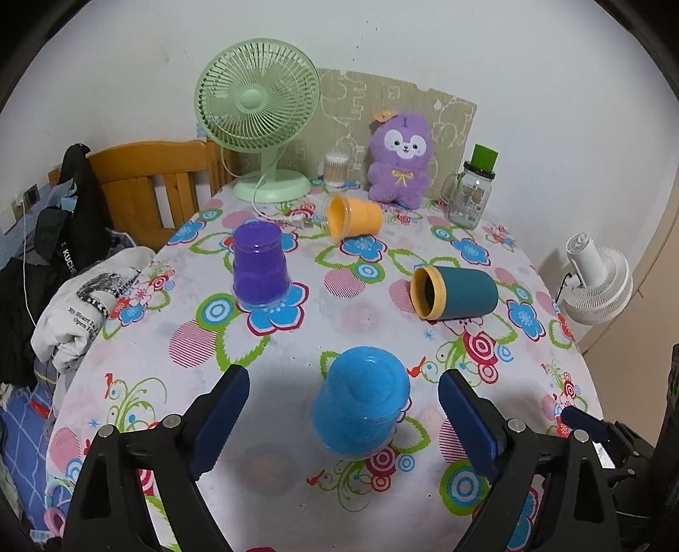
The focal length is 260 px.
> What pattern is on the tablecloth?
Colorful flowers and circles
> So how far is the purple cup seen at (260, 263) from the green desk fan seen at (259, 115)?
27.2 centimeters
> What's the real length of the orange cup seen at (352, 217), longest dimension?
9.4 centimeters
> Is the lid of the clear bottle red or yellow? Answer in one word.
Green
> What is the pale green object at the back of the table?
An electric fan
